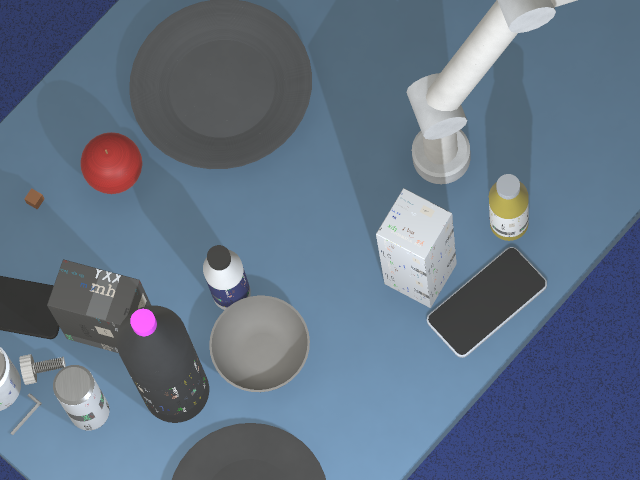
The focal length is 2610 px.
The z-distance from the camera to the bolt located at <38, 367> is 3.43 m.
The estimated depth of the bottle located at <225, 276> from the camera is 3.35 m.
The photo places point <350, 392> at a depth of 3.41 m.
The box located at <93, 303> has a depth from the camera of 3.32 m.
